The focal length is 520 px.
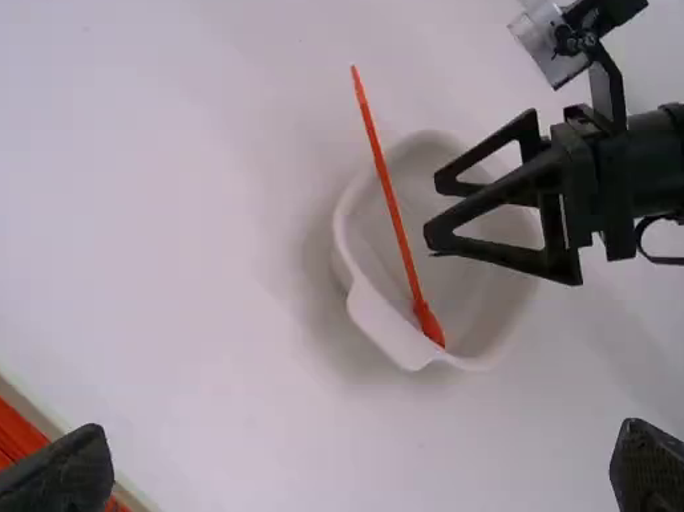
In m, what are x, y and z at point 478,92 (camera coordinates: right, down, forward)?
(0.154, -0.184, 0.579)

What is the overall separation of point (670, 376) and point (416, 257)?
298 millimetres

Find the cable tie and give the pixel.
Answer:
(393, 204)

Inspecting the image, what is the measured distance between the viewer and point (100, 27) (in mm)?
349

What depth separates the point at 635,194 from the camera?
10.13 inches

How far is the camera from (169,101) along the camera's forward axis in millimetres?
345

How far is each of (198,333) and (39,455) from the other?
197 mm

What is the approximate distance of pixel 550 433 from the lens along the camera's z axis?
1.191 feet

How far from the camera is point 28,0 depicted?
0.33 m

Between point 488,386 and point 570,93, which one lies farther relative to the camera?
point 570,93

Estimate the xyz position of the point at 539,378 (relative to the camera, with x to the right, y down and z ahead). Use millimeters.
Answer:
(150, 93, 386)

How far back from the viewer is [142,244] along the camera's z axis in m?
0.28

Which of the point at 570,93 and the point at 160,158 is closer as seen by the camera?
the point at 160,158

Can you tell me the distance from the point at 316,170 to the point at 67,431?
0.763 ft

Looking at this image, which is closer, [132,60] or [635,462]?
[635,462]

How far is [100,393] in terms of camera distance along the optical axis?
0.24 metres

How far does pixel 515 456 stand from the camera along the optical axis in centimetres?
33.7

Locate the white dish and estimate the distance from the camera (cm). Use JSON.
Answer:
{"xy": [375, 322], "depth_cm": 29.1}

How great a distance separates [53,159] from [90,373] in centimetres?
12.2
